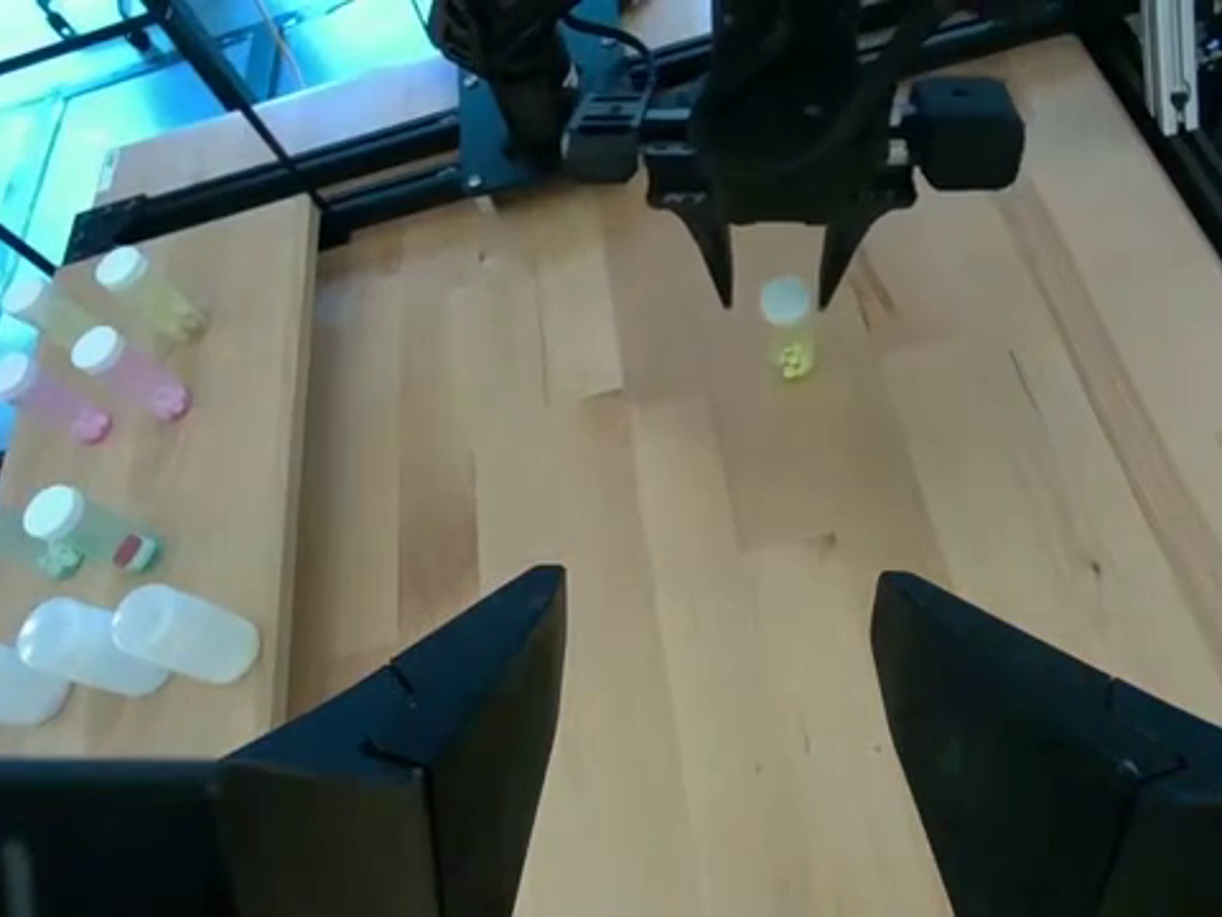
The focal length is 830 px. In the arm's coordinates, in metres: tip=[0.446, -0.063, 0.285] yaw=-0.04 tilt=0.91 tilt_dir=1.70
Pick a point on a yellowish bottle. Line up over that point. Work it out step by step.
Yellowish bottle: pixel (785, 296)
Where the gripper would land: (815, 852)
Error right in the image ≈ 0.013 m (as if seen from straight overhead; perspective puts the point's pixel left of the landing spot)
Error up in the image ≈ 0.246 m
Image right, in the arm's axes = (cos(yaw), sin(yaw)) = (cos(-0.04), sin(-0.04)) = (0.999, -0.040)
Image up, in the arm's axes = (-sin(yaw), cos(yaw)) = (0.040, 0.999)
Move = error right * image right + error up * image up = 0.013 * (0.999, -0.040) + 0.246 * (0.040, 0.999) = (0.023, 0.245) m
Goal = tip + move = (0.446, -0.063) + (0.023, 0.245) = (0.469, 0.182) m
Distance to move = sqrt(0.023^2 + 0.245^2) = 0.246 m
Already lined up (within 0.02 m)? 0.246 >= 0.02, so no
